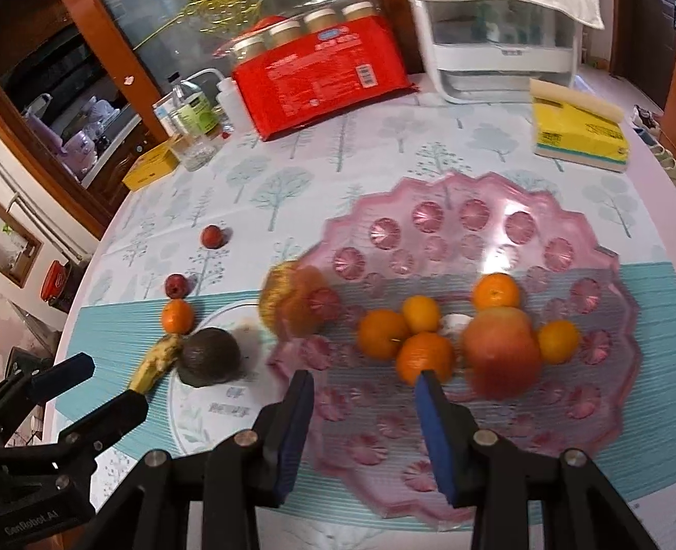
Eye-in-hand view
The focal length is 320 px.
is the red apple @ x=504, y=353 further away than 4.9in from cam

yes

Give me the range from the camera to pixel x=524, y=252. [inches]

approximately 9.4in

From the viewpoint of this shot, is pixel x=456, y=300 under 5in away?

no

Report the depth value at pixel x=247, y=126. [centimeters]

approximately 60.9cm

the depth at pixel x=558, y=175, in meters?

approximately 0.305m

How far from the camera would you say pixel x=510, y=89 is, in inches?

approximately 15.5in

